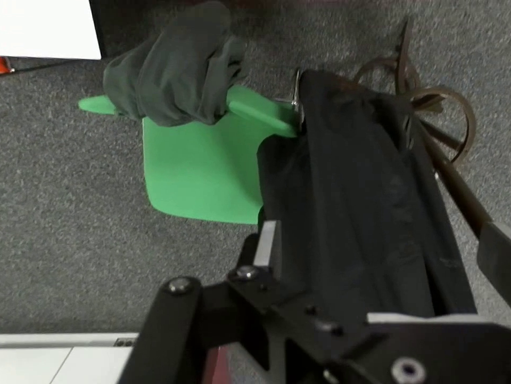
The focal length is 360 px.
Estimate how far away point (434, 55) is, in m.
1.443
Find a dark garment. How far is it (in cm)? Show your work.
Location: (168, 80)
Opposite edges: (128, 115), (239, 39)
Span in pixels = sqrt((239 - 128)^2 + (115 - 39)^2) = 135 px
Actual span: about 28.9 cm
Distance from the camera = focal length * actual span / span in pixels = 360 * 28.9 / 135 = 77.1 cm
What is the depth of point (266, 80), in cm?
146.2
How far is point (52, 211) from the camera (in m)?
1.718
